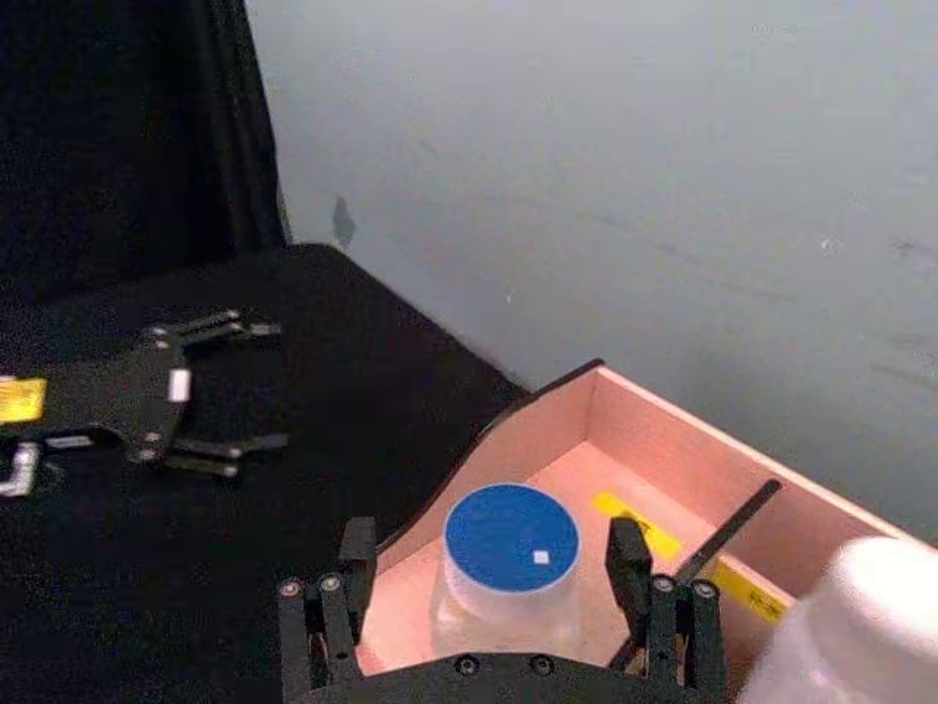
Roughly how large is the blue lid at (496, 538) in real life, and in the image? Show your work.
True size ≈ 4.8 cm
Edge pixels: (446, 538), (578, 538)
Size in pixels = 578 - 446 = 132 px
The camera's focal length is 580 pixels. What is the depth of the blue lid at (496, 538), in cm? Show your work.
Distance = focal length · true size / size in pixels = 580 · 4.8 / 132 = 21.1 cm
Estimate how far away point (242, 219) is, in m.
0.888
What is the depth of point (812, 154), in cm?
27.3
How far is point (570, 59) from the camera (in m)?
0.371
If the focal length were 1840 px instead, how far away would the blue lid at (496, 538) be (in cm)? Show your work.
Distance = focal length · true size / size in pixels = 1840 · 4.8 / 132 = 66.9 cm
